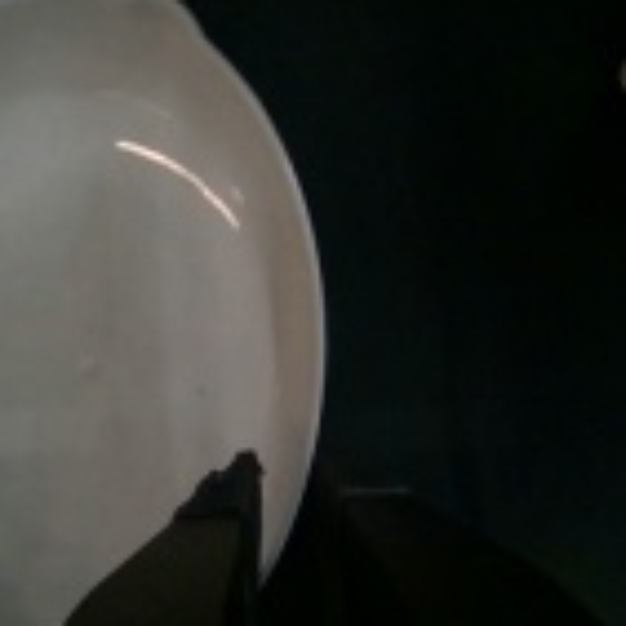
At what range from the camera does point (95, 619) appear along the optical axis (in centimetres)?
8.0

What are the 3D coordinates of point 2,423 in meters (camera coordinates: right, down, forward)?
(-0.070, 0.019, 0.151)

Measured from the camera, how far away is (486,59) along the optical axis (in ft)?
0.566

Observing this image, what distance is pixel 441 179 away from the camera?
0.549 ft

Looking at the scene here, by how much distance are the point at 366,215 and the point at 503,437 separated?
4.9 cm

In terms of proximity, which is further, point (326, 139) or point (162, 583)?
point (326, 139)

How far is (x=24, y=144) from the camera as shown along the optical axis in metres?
0.155

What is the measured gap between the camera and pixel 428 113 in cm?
17.0

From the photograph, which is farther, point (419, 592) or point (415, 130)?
point (415, 130)

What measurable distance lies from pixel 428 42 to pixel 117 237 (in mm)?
81

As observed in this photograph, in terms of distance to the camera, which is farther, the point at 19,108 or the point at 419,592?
the point at 19,108

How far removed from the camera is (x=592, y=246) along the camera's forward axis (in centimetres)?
16.5

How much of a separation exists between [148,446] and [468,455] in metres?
0.071

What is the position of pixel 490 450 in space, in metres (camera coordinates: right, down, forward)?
(0.039, 0.023, 0.157)

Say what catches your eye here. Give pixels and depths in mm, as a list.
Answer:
- white pot (64, 326): 154 mm

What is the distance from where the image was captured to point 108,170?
15.7 centimetres

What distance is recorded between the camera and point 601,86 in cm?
17.1

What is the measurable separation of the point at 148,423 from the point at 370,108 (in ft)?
0.249
